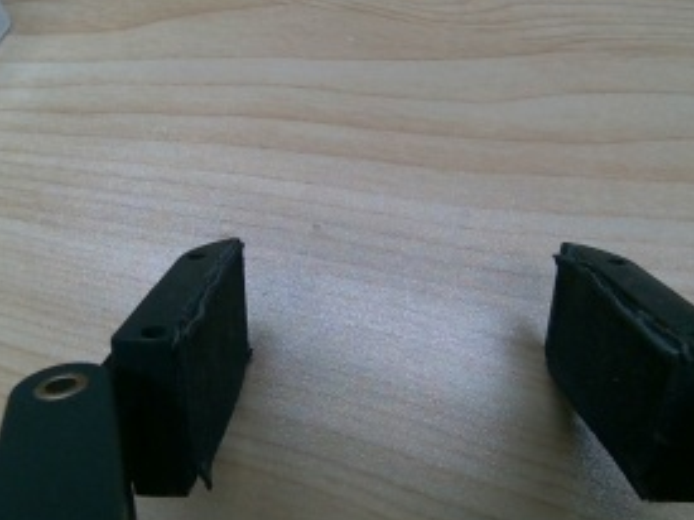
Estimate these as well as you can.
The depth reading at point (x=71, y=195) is 13 cm.
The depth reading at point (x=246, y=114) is 14 cm.
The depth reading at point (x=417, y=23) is 16 cm.
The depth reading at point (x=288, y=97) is 14 cm.
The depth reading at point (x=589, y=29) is 15 cm.
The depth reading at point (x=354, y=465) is 10 cm.
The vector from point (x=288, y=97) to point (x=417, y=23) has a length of 5 cm.
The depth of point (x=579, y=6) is 16 cm.
